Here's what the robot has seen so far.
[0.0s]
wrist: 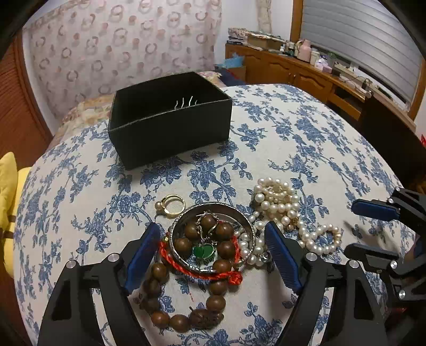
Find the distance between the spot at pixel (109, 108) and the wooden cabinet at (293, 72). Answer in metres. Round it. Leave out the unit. 1.49
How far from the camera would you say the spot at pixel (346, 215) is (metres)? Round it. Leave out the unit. 0.13
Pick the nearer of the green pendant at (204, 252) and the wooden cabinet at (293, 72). green pendant
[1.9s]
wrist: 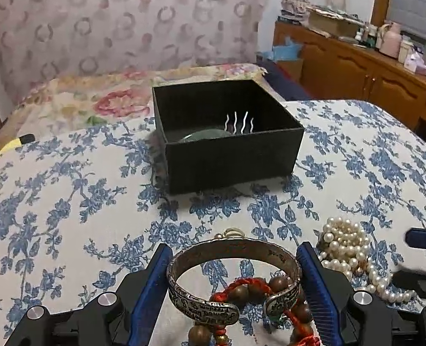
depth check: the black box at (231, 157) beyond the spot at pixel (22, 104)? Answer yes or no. no
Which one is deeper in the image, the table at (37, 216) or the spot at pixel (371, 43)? spot at pixel (371, 43)
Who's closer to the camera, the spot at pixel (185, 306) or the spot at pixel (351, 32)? spot at pixel (185, 306)
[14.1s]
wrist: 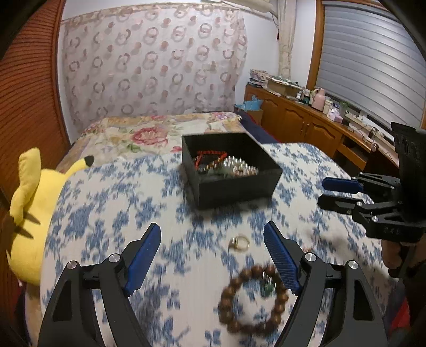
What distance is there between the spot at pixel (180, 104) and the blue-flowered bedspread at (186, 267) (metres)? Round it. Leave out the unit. 2.07
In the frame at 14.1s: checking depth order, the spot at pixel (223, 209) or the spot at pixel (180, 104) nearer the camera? spot at pixel (223, 209)
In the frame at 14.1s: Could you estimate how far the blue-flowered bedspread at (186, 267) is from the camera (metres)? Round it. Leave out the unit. 0.16
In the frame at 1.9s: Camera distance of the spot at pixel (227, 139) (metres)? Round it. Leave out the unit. 0.21
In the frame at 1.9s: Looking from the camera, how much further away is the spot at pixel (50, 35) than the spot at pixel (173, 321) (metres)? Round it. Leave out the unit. 1.33
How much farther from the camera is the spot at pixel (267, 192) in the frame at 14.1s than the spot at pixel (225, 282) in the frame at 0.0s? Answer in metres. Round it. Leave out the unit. 0.15
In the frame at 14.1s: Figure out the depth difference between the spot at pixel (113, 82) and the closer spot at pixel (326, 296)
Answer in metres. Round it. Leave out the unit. 1.24
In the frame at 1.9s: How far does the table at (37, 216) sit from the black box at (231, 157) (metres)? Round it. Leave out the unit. 0.20
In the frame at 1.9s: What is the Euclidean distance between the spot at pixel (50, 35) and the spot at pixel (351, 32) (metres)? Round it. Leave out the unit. 2.20
